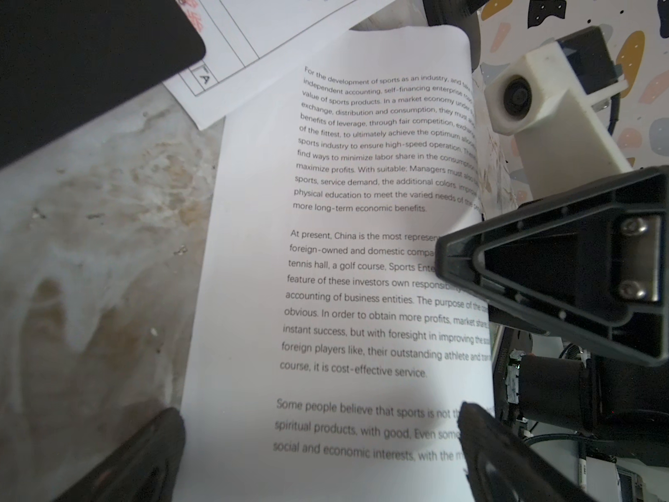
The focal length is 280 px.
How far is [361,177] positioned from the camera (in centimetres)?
14.1

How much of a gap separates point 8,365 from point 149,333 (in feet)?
0.104

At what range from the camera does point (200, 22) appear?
11.5 cm

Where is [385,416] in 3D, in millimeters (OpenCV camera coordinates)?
(20, 63, 112)

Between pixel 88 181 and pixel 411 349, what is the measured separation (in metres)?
0.129

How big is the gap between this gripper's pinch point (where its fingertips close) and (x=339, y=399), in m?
0.022

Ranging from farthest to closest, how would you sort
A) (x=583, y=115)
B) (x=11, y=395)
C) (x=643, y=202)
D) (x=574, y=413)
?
(x=574, y=413)
(x=583, y=115)
(x=643, y=202)
(x=11, y=395)

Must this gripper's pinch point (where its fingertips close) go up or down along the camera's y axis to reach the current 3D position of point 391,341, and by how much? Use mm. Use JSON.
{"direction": "up", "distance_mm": 18}

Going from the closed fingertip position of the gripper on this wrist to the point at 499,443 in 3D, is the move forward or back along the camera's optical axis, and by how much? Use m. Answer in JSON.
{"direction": "back", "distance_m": 0.018}

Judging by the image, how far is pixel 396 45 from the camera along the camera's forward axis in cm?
17.4

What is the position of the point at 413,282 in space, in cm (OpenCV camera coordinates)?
(3.5, 1.3, 12.6)

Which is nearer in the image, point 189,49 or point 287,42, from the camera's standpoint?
point 189,49

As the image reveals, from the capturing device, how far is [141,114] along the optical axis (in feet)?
0.312

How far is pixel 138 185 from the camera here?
0.092 metres

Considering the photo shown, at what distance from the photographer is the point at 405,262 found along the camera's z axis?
0.128m

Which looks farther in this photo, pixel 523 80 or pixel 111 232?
pixel 523 80

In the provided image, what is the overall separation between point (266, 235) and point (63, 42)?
8.2cm

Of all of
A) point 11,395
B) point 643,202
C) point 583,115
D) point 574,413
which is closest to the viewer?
point 11,395

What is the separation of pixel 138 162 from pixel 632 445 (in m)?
0.364

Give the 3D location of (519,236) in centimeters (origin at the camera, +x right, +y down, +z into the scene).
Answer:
(6.8, -0.5, 10.9)

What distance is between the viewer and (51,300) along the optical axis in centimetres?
7.3

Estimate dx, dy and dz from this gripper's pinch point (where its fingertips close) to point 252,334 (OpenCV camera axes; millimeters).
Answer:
(-27, -23, 18)

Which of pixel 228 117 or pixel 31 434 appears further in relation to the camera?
pixel 228 117

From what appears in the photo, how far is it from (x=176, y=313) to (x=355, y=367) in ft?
0.235

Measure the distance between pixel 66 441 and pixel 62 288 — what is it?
1.56 inches

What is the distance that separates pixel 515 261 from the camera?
0.117 meters

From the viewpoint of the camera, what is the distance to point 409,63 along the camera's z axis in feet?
0.549
